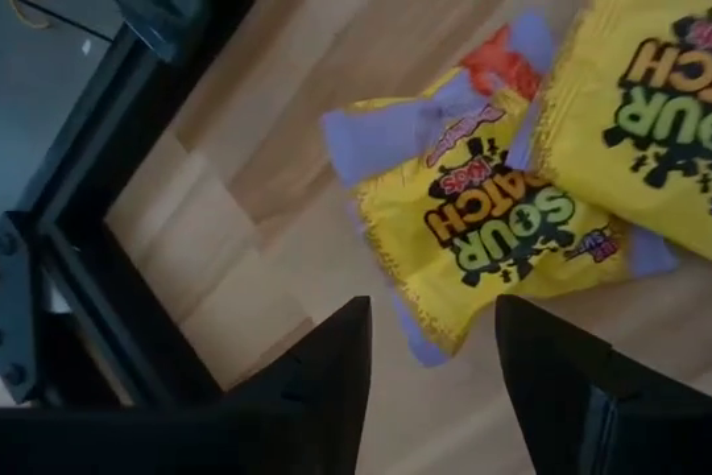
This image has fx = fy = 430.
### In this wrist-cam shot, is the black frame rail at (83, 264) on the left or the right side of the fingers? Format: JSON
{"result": "left"}

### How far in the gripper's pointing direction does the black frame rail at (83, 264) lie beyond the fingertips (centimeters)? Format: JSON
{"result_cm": 5.3}

